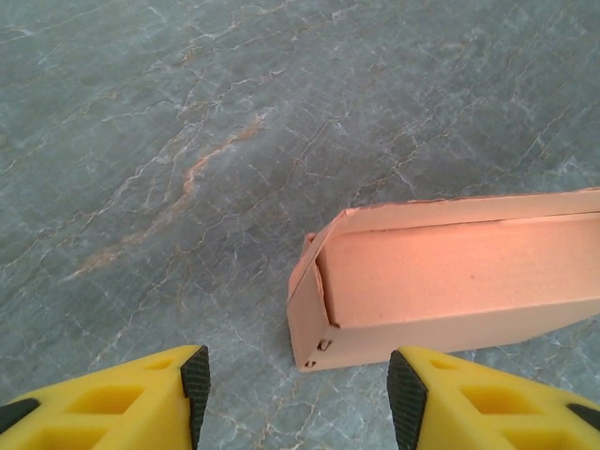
How much further along its pointing direction must the tool tip go to reach the level of the box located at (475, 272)? Use metres. Answer in a sentence.
The approach depth from the fingertips to the box is about 0.057 m.
Looking at the image, is the box situated on the gripper's left or right? Answer in a sentence.
The box lies to the gripper's right.
